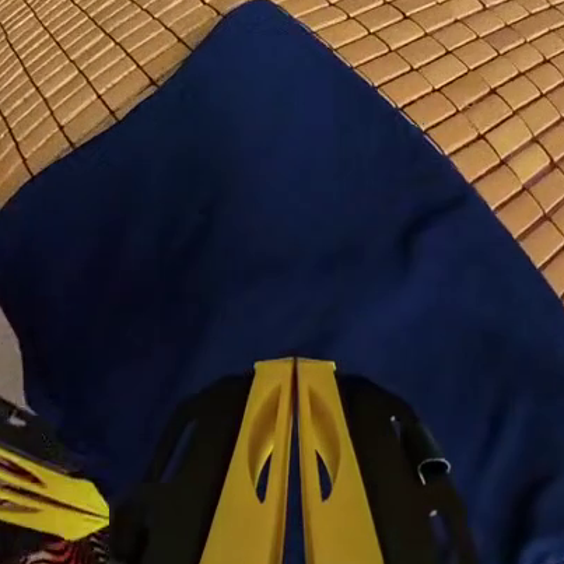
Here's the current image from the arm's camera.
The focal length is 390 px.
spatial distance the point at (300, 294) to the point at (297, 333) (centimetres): 2.0
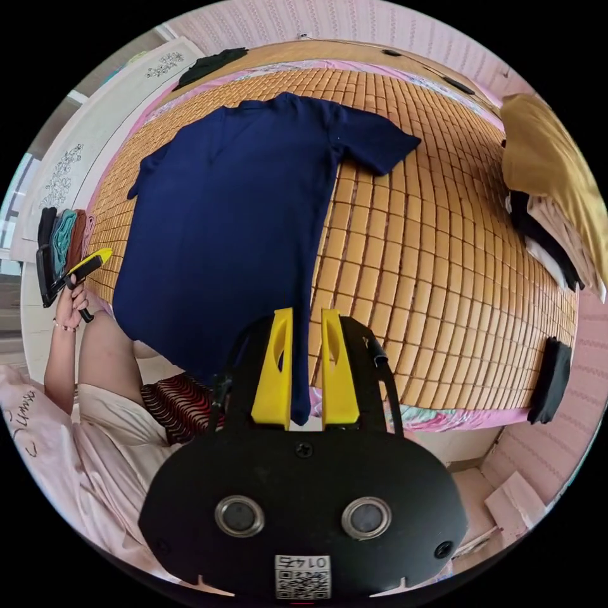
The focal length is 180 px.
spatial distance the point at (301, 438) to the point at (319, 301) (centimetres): 14.3
